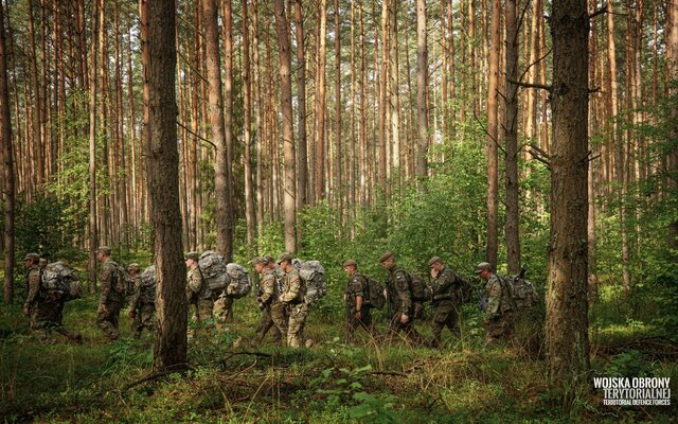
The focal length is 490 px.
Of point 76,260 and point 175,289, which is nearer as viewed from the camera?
point 175,289

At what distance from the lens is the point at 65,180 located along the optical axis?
744 inches

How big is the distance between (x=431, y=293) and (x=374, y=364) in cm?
316

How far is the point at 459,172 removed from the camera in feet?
44.7

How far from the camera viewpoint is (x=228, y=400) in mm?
5438

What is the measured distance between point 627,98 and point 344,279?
17.5 m

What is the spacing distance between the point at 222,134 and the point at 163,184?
284 inches

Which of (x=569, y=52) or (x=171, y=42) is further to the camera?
(x=171, y=42)

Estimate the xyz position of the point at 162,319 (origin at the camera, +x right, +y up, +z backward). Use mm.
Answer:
(-2190, -1335, -6121)

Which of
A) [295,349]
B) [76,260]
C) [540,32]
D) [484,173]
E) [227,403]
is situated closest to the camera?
[227,403]

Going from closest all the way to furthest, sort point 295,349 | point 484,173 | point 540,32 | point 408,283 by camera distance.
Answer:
1. point 295,349
2. point 408,283
3. point 484,173
4. point 540,32

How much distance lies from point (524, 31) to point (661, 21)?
24.8 ft

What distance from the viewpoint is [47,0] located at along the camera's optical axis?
2552 centimetres

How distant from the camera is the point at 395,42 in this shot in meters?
22.6

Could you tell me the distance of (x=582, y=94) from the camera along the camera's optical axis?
5.32m

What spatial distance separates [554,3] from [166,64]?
4646 mm

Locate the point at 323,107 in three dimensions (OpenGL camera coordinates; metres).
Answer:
(-0.75, 5.08, -24.00)

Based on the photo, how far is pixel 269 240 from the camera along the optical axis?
16.3m

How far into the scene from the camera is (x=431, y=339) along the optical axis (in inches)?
365

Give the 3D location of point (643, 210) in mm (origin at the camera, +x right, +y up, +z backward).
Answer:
(6525, 34, -10562)

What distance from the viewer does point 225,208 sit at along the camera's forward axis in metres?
13.2

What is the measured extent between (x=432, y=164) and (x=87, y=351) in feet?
32.9

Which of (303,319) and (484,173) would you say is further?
(484,173)
